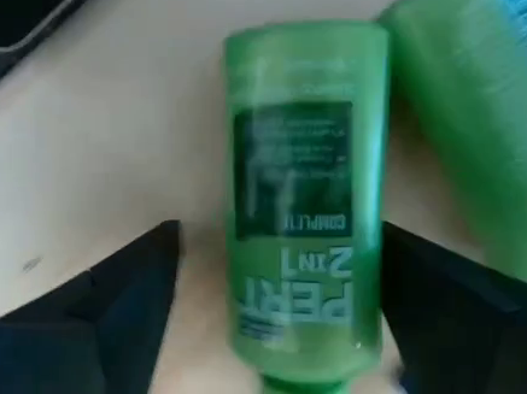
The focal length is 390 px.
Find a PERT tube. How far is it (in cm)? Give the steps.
Position in the image: (372, 260)
Edge pixels: (229, 207), (381, 207)
Apparent span = 381 − 229 = 152 px
True span ≈ 3.3 cm
Distance = focal length × true span ÷ apparent span = 390 × 3.3 ÷ 152 = 8.5 cm
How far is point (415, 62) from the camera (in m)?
0.087
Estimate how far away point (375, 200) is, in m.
0.084
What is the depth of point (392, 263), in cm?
9.0
